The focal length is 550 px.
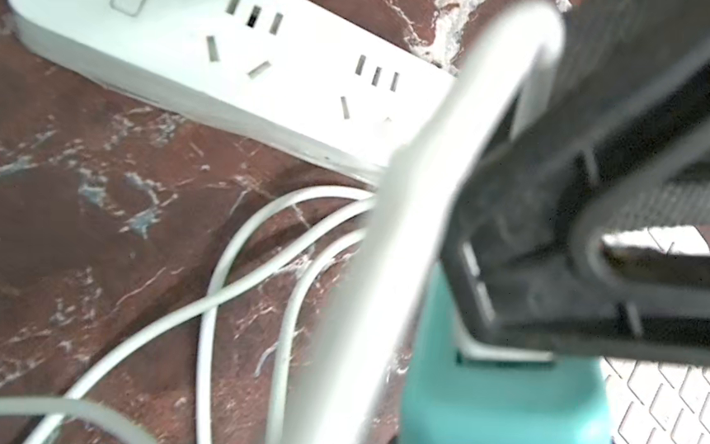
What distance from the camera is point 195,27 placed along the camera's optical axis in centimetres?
17.1

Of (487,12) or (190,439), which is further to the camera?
(487,12)

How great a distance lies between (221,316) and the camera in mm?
193

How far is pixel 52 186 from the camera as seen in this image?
0.182m

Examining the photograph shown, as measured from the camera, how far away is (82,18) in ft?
0.536

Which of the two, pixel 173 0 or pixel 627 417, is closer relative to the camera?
pixel 173 0

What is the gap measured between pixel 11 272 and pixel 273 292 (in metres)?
0.067

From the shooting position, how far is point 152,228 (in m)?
0.189

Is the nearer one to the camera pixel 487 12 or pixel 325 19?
pixel 325 19

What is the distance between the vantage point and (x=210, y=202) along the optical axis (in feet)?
0.636

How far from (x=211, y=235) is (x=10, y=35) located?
7.6cm

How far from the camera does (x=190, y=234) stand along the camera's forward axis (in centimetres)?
19.2

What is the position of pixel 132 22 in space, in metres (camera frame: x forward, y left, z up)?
(0.167, 0.058, 0.052)

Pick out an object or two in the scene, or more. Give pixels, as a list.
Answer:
- white cable [392, 265]

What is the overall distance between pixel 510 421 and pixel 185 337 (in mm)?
142

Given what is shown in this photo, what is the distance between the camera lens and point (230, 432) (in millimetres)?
191

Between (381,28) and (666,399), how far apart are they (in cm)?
20.0

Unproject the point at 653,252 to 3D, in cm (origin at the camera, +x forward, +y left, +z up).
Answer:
(5.4, -3.2, -0.3)
